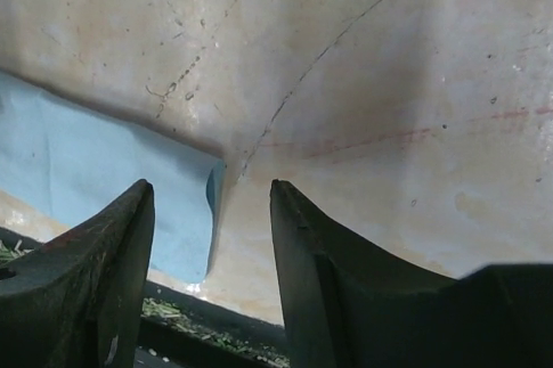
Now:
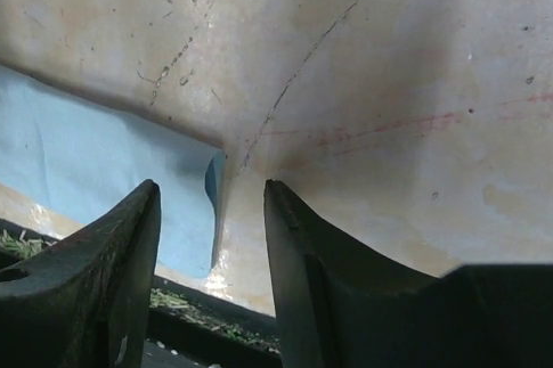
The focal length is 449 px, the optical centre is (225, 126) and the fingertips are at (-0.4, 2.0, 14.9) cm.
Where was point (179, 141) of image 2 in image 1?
[182, 151]
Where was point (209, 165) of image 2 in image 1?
[210, 174]
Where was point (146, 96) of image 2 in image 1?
[153, 109]
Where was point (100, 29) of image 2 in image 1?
[114, 46]
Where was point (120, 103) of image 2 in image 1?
[128, 115]
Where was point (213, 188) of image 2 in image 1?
[212, 196]
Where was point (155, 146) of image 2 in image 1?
[159, 155]
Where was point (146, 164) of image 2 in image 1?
[149, 172]
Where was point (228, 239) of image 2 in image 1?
[224, 246]
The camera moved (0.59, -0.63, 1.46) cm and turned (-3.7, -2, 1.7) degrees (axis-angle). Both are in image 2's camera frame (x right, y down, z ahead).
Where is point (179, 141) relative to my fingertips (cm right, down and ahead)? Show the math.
Same point in image 1: (182, 151)
Lens distortion: small
Without the rotation = (182, 151) rotated by (3.7, 2, -1.7) degrees = (198, 123)
Parallax in x = 198 − 179 = 19 px
Pixels from centre = 198 − 225 = -27 px
Depth = (focal length × move right − pixels from centre × move ahead) / parallax = (449 × 0.59 − (-27) × 1.46) / 19 = (264.91 − (-39.42)) / 19 = 304.33 / 19 = 16.0 cm
Right of the camera = (x − centre x) × depth / focal length = (179 − 225) × 16.0 / 449 = -1.6 cm
Down from the camera = (y − centre y) × depth / focal length = (141 − 126) × 16.0 / 449 = 0.5 cm
Offset = (right, down, depth) − fingertips = (-1.6, 0.5, 16.0) − (-0.4, 2.0, 14.9) = (-1.2, -1.5, 1.1) cm
Between the fingers? no
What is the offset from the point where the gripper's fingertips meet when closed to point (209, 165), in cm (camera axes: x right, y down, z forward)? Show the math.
Same point in image 1: (210, 174)
Lens distortion: small
Without the rotation = (210, 174) rotated by (3.7, 2, -1.7) degrees = (227, 145)
Parallax in y = 145 − 165 = -20 px
Pixels from centre = 145 − 126 = 19 px
Depth = (focal length × move down − pixels from centre × move ahead) / parallax = (449 × (-0.63) − 19 × 1.46) / (-20) = (-282.87 − 27.74) / (-20) = -310.61 / (-20) = 15.5 cm
Right of the camera = (x − centre x) × depth / focal length = (209 − 225) × 15.5 / 449 = -0.6 cm
Down from the camera = (y − centre y) × depth / focal length = (165 − 126) × 15.5 / 449 = 1.3 cm
Offset = (right, down, depth) − fingertips = (-0.6, 1.3, 15.5) − (-0.4, 2.0, 14.9) = (-0.2, -0.7, 0.6) cm
Between the fingers? maybe
